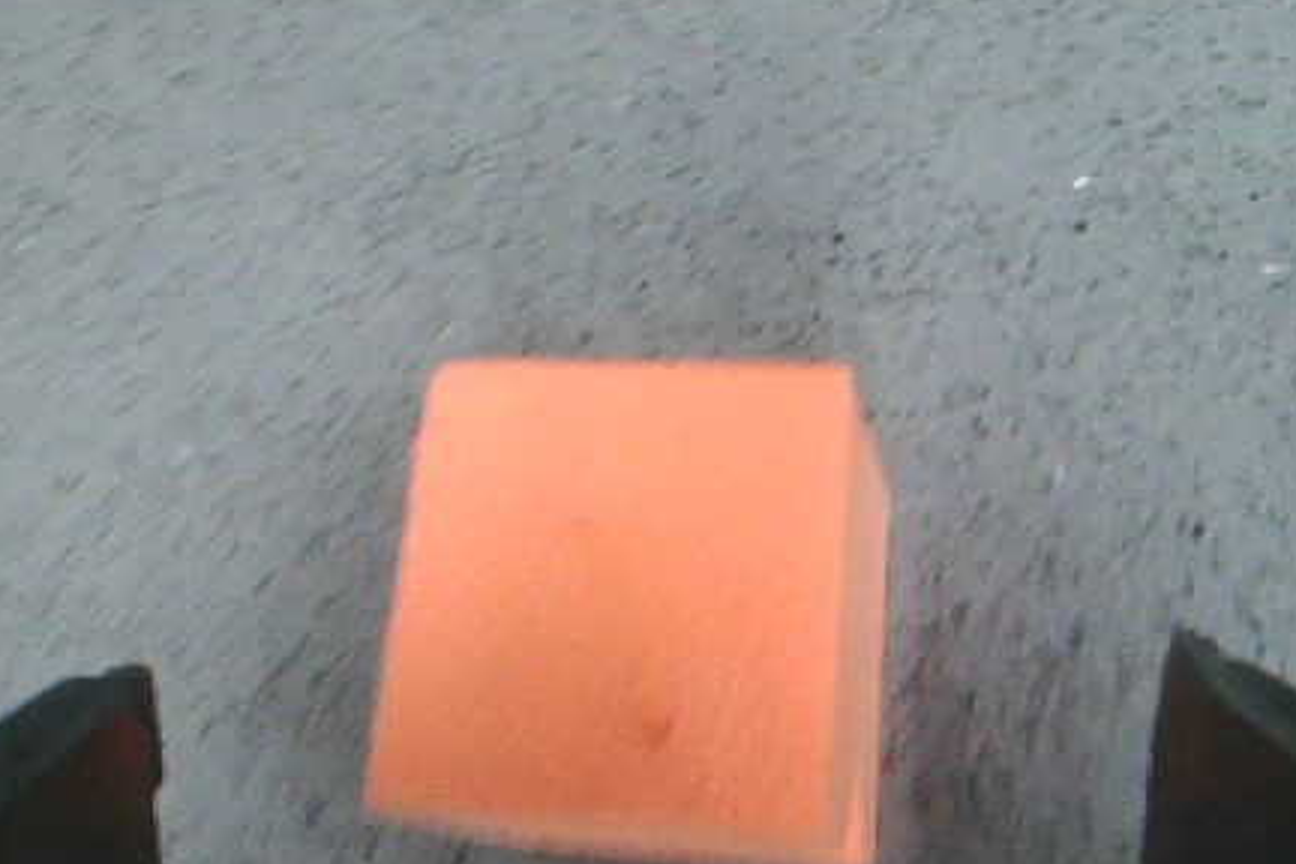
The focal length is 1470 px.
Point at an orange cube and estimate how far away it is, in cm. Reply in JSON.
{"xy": [631, 670], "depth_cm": 18.2}
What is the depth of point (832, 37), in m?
0.28
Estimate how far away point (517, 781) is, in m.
0.18
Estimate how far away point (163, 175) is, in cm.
30.7
